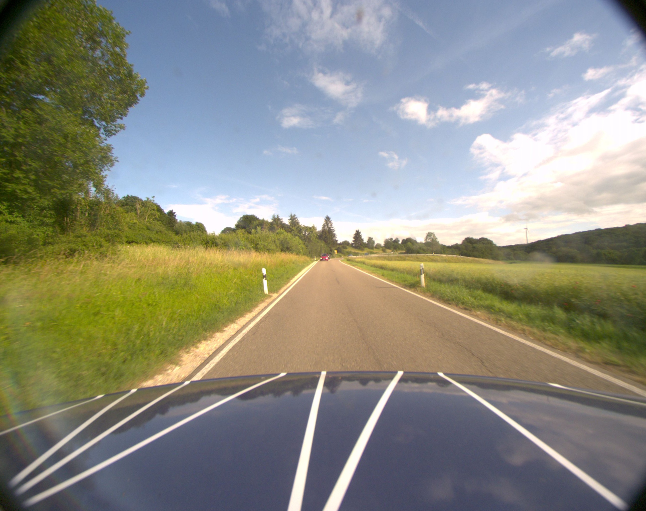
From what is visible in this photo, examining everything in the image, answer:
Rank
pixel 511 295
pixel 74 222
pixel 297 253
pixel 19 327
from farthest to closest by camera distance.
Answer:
1. pixel 297 253
2. pixel 74 222
3. pixel 511 295
4. pixel 19 327

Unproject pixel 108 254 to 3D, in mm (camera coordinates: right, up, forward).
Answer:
(-10961, 196, 11506)

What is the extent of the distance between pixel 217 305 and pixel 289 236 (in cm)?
2899

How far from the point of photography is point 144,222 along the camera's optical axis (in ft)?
139

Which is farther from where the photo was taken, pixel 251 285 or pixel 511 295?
pixel 251 285

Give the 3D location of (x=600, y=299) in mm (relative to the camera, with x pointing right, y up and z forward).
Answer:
(5918, -880, 4865)

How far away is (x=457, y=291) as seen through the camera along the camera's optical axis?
841 centimetres

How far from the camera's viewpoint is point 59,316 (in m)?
3.94

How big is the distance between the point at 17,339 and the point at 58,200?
6776 millimetres

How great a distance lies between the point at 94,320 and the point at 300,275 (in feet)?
47.2

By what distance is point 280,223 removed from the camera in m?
62.2

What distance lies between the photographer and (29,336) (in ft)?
10.6

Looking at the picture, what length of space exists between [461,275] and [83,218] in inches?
759

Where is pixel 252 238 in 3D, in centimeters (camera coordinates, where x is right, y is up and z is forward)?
(-755, 200, 2378)

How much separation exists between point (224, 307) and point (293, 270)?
1476 cm

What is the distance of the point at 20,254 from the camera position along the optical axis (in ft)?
28.8

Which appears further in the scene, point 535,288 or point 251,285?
point 251,285

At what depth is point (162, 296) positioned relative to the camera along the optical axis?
6077mm

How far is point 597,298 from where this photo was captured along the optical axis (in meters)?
5.00

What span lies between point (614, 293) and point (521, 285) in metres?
1.87

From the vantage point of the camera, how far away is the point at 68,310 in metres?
4.34

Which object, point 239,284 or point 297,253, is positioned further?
point 297,253

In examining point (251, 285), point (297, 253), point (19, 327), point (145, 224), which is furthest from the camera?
point (145, 224)
